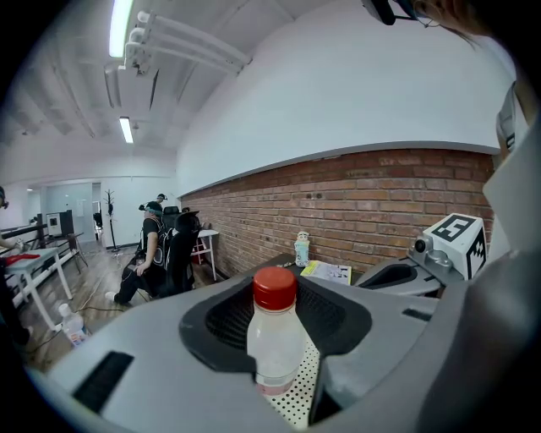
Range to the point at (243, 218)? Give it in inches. 52.6
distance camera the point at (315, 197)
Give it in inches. 31.5
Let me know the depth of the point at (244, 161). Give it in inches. 41.4
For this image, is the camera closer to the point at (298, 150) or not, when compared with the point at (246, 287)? no
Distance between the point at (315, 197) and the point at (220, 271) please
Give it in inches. 75.1
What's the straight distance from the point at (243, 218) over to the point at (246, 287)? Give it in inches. 50.4
